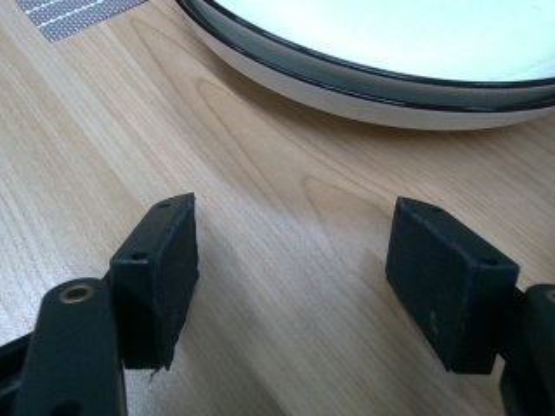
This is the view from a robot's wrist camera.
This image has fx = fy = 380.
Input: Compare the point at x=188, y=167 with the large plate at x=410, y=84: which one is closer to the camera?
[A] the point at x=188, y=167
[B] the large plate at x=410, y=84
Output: B
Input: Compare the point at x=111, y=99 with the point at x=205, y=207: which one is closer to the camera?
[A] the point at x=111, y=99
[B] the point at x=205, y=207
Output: B
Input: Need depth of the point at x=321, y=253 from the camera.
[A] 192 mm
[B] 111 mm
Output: B
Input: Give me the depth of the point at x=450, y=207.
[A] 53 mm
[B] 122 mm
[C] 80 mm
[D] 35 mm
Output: B
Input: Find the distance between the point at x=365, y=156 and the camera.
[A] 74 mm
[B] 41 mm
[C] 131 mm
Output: C
